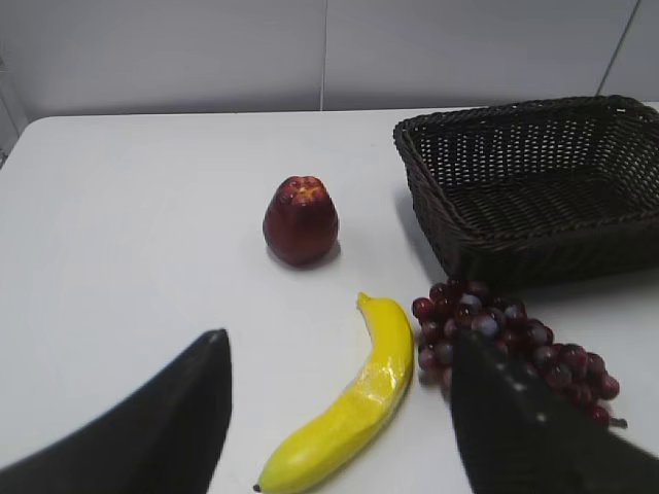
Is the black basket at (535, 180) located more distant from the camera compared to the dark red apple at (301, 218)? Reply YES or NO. YES
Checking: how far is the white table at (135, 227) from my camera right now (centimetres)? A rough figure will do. about 53 cm
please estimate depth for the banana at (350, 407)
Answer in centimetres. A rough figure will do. about 36 cm
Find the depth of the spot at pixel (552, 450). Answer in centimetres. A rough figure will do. about 7 cm
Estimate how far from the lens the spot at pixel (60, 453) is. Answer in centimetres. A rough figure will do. about 7 cm
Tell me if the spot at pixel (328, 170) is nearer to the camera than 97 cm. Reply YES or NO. YES
